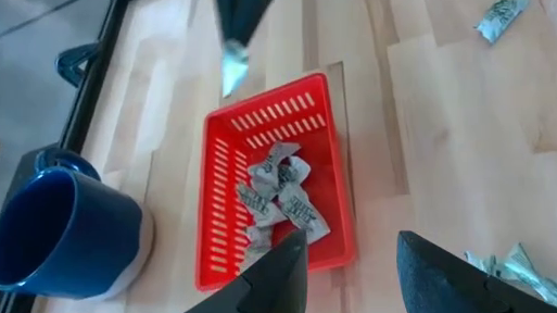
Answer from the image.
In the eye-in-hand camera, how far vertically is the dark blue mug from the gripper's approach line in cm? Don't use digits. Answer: Down by eight centimetres.
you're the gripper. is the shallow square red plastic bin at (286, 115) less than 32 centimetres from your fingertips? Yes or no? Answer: Yes.
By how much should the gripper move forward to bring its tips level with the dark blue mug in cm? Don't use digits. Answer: Fourteen centimetres.
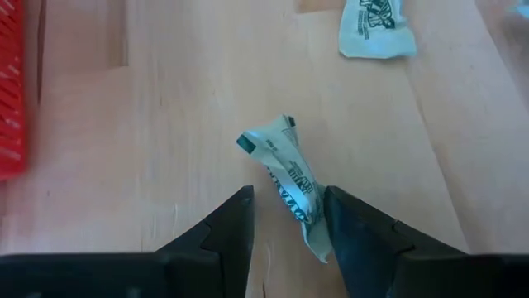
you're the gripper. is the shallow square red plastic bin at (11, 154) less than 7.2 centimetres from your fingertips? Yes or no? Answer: No.
